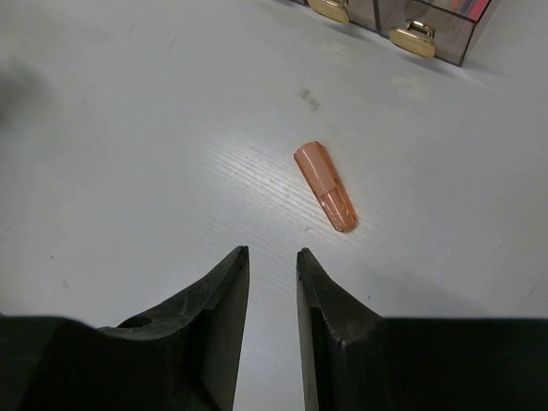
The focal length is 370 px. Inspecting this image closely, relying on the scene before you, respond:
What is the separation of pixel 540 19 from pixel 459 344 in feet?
1.186

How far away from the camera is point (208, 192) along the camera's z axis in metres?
0.373

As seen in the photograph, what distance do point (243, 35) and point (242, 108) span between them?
79mm

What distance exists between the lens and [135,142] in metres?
0.411

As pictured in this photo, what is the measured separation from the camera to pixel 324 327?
0.231ft

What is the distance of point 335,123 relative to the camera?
33.6cm

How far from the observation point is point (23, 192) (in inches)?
18.16

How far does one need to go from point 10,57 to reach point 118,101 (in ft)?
0.654

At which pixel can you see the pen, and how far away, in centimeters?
[326, 185], 32.1 centimeters

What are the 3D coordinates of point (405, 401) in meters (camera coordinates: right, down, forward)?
(0.011, 0.016, 0.029)

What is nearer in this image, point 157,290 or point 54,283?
point 157,290

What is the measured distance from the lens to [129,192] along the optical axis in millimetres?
406

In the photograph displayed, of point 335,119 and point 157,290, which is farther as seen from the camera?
point 157,290

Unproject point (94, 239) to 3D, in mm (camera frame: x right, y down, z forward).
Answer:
(-200, 38, 416)

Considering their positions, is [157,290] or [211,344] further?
[157,290]

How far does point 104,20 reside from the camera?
0.446 m

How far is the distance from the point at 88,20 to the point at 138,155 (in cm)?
19.5

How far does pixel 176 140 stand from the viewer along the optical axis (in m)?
0.393
